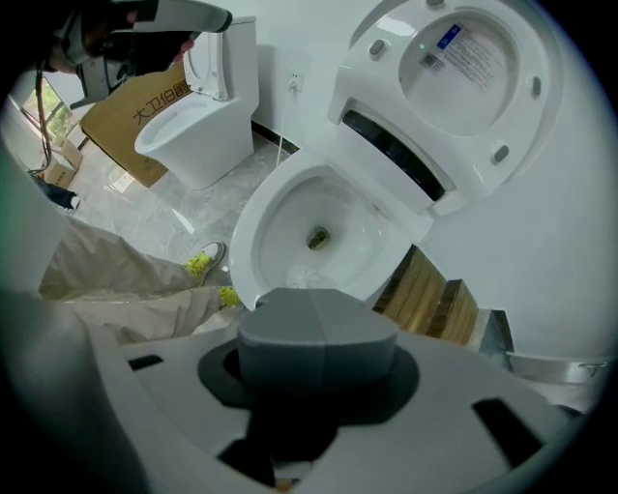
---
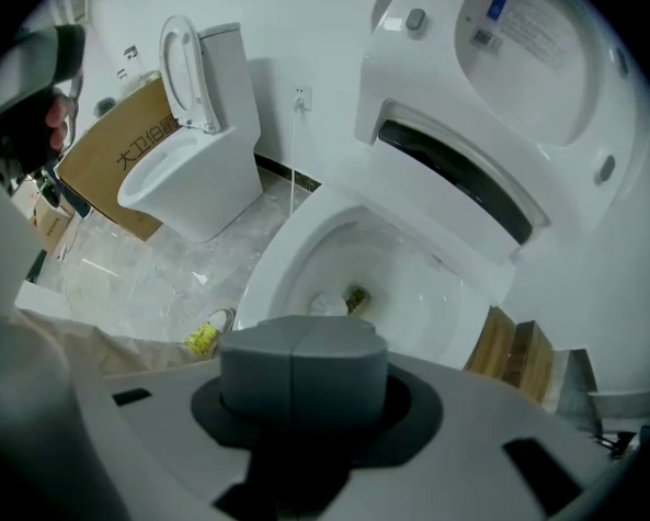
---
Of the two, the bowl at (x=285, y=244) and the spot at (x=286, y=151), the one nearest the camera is the bowl at (x=285, y=244).
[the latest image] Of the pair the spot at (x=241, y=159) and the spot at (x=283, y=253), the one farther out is the spot at (x=241, y=159).
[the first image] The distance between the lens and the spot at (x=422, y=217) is 33 cm.
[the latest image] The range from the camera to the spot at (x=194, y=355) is 40 cm.
